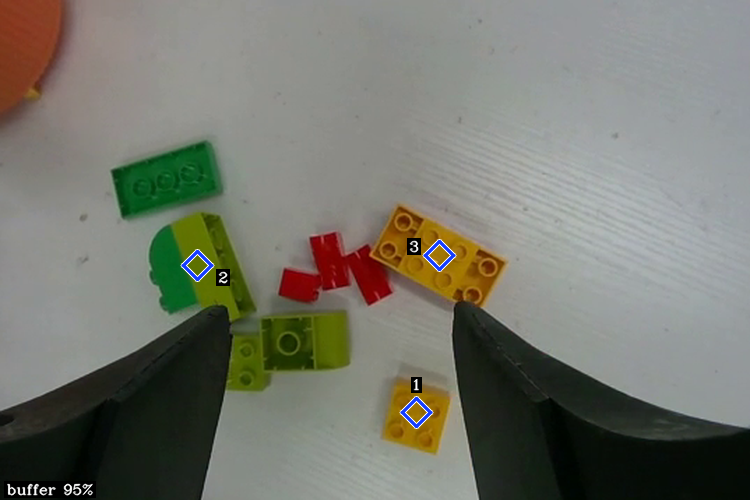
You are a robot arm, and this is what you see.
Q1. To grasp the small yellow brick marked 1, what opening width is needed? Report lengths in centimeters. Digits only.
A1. 3.2

